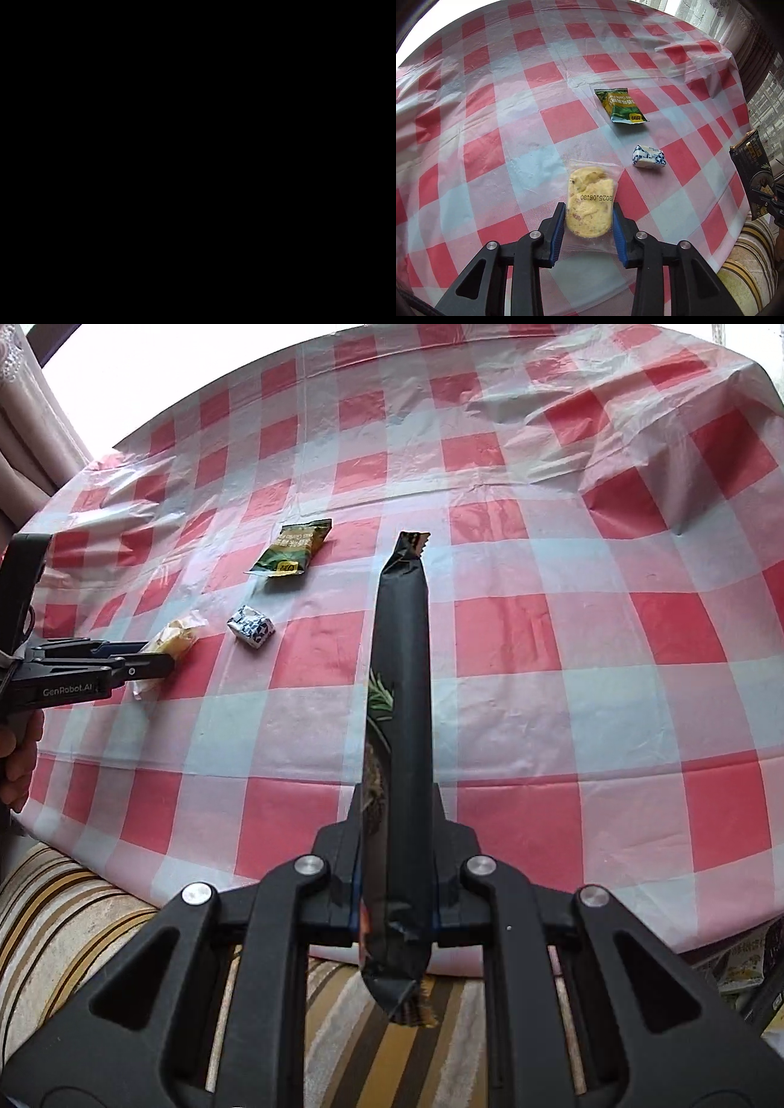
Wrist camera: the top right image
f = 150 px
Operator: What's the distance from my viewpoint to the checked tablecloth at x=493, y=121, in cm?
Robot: About 16.1 cm from the camera.
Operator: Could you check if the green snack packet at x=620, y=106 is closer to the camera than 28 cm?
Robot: yes
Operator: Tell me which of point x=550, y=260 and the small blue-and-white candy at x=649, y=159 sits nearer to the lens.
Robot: Looks like point x=550, y=260.
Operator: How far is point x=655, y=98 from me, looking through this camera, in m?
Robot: Close to 0.214 m.
